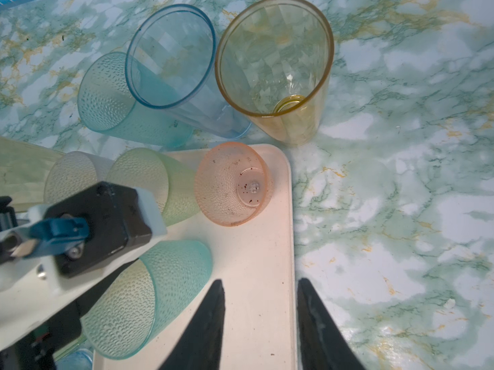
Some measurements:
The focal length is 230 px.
What's the z-distance of the tray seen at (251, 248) from the camera in millimeters? 275
My fingers vs the tray: how far apart, left to right in millimeters? Positive means right. -7
